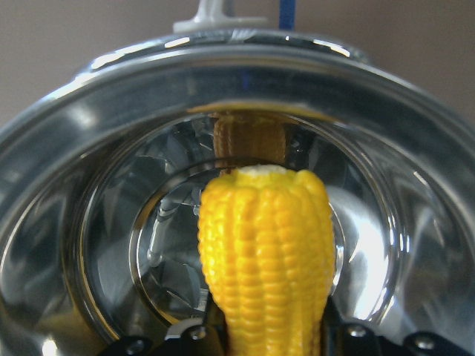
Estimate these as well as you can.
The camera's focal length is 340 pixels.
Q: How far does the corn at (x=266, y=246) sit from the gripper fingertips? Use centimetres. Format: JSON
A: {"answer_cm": 6}
